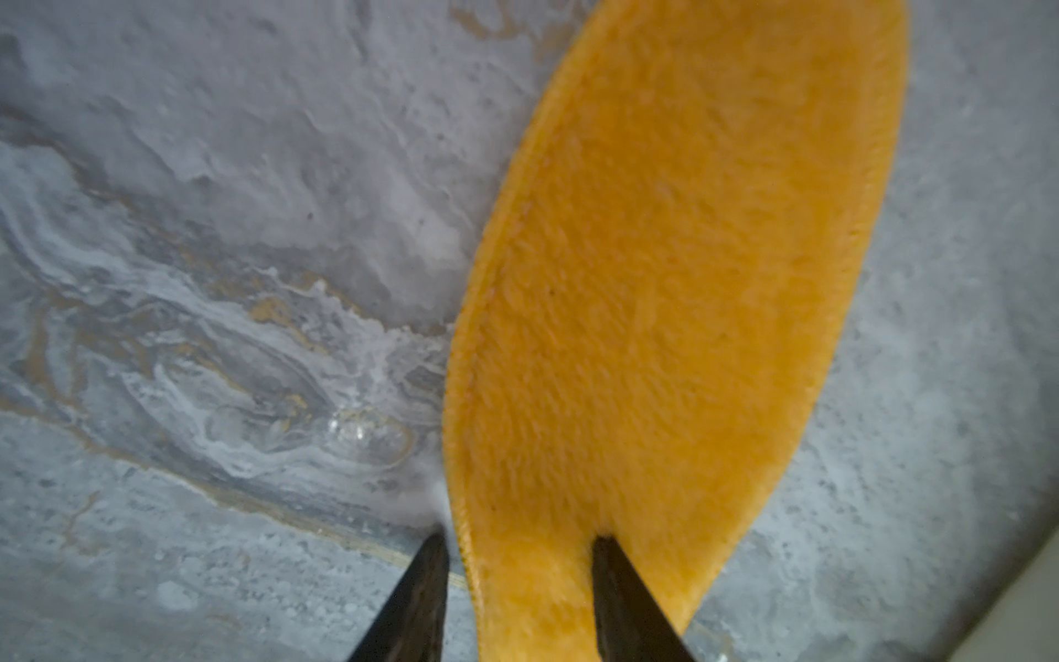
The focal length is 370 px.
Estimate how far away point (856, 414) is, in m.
0.09
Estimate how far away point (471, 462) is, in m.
0.08
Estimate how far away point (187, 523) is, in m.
0.09
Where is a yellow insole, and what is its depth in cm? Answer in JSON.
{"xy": [674, 242], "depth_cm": 7.2}
